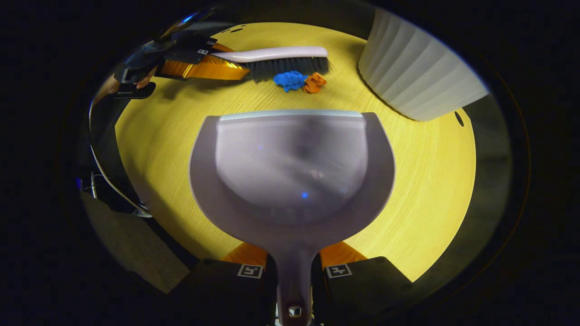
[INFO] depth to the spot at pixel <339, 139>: 145 millimetres
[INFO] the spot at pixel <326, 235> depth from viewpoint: 104 millimetres
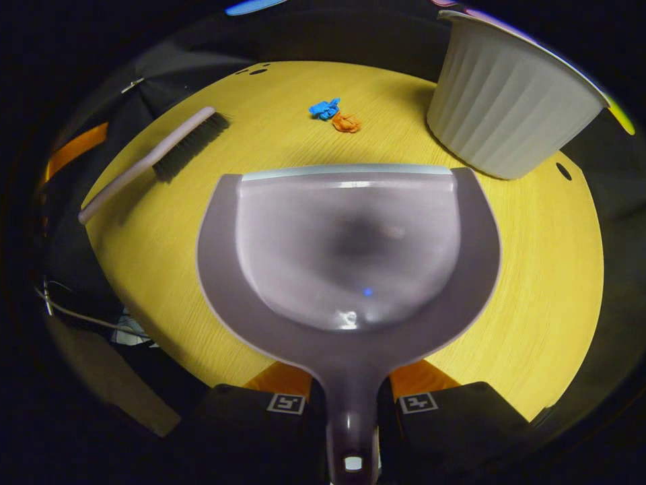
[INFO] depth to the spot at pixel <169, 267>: 174 millimetres
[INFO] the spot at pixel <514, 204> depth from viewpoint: 169 millimetres
